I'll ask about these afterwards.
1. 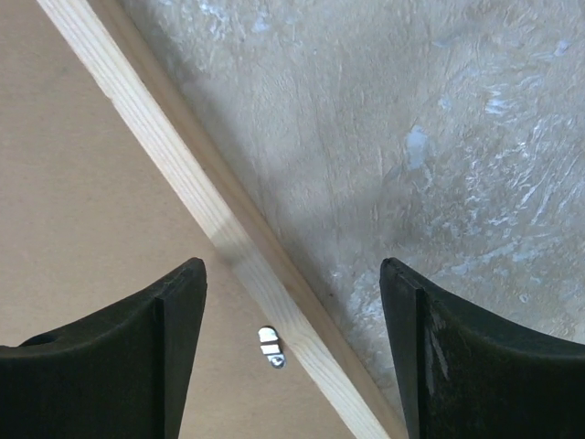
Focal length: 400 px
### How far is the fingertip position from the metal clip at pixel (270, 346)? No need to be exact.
Around 0.05 m, I'd say.

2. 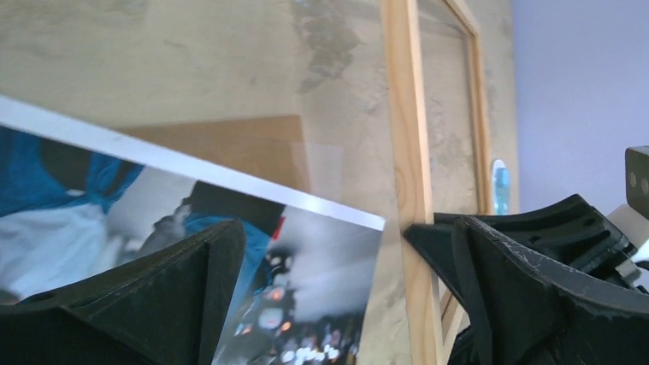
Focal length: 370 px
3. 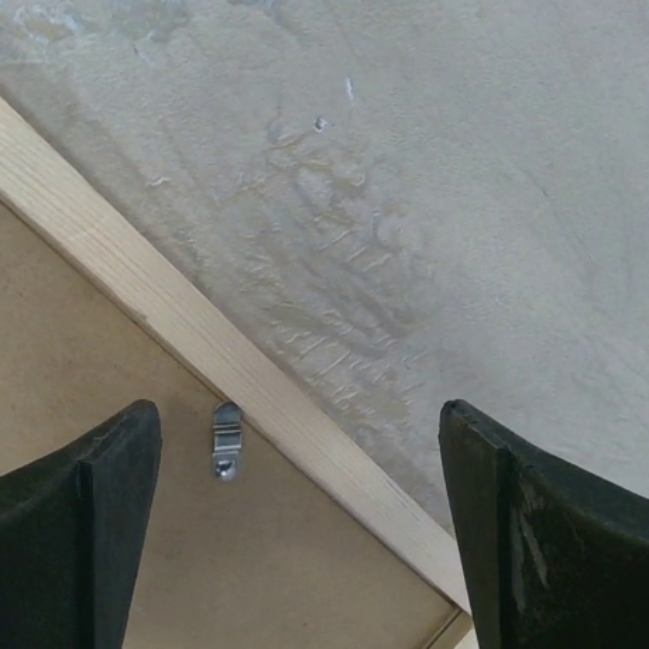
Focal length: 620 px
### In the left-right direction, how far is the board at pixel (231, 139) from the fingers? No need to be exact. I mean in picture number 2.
Approximately 0.11 m to the left.

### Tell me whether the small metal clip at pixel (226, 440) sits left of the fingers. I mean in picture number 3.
yes

